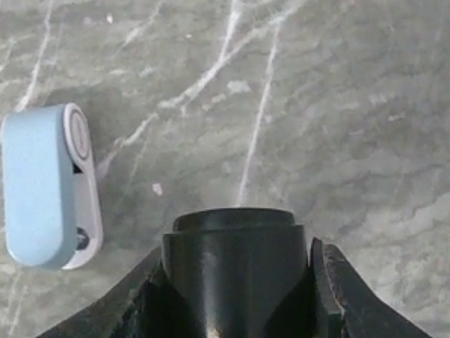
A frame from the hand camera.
Question: What distance separates the blue stapler from the camera?
a: 24.3cm b: 47.1cm
Answer: a

Question: wondering how long the blue stapler is
a: 6.1cm b: 17.2cm c: 8.6cm d: 12.2cm
Answer: a

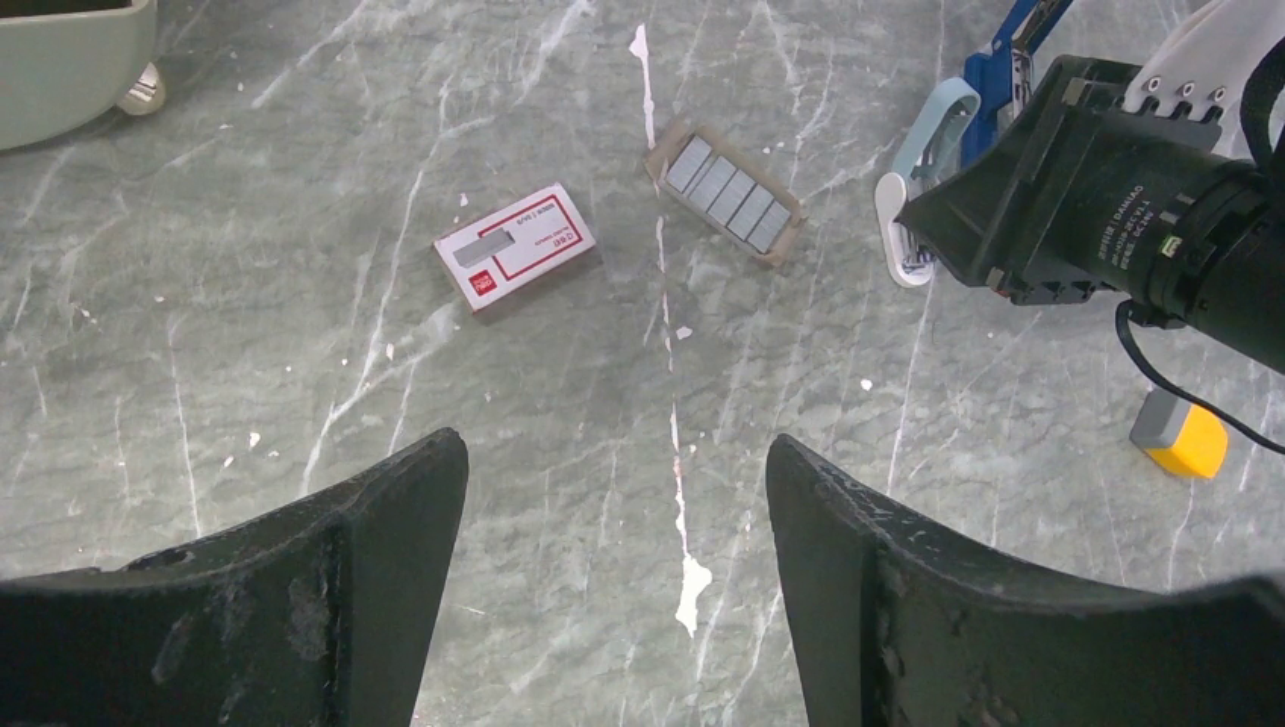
Question: What distance separates the red-and-white box from the camera?
a: 30.7cm b: 21.0cm c: 44.9cm d: 14.4cm
Answer: a

Question: wondering how long the red-and-white box is
a: 3.7cm b: 22.5cm c: 6.7cm d: 12.3cm
Answer: c

